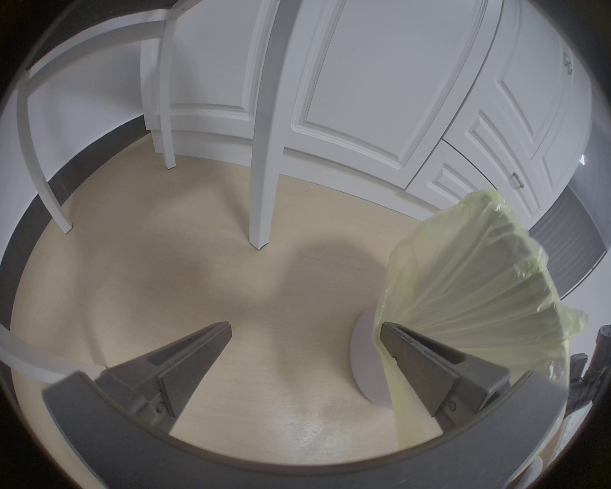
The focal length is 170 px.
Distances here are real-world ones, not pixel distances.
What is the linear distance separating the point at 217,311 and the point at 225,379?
90 mm

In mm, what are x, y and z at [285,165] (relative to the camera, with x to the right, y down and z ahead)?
(-54, -219, 423)

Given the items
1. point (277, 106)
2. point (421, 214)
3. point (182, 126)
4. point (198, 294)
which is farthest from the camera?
point (421, 214)

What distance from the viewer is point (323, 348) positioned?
0.21 m

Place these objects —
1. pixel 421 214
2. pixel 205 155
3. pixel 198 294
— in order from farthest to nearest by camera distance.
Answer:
pixel 421 214
pixel 205 155
pixel 198 294

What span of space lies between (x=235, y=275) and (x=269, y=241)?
0.297 feet

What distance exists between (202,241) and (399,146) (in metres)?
0.48

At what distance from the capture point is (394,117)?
0.939 feet

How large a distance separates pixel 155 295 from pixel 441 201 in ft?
2.43

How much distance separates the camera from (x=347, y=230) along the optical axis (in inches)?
14.94

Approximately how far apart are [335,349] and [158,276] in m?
0.29

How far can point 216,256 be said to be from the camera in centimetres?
25.2

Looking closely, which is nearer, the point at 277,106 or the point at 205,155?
the point at 277,106

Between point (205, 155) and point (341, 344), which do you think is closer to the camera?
point (341, 344)

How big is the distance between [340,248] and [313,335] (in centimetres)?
18.1

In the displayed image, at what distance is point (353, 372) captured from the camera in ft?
0.63

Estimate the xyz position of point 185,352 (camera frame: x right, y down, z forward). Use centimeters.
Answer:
(-5.1, 4.6, 5.3)

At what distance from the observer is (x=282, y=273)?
268 mm

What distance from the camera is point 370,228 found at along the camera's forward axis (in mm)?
412

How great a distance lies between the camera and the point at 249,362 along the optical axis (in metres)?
0.18

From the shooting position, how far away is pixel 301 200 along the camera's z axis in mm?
402

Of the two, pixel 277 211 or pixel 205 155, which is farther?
pixel 205 155

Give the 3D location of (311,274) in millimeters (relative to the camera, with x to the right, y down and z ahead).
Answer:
(11, 51, 281)
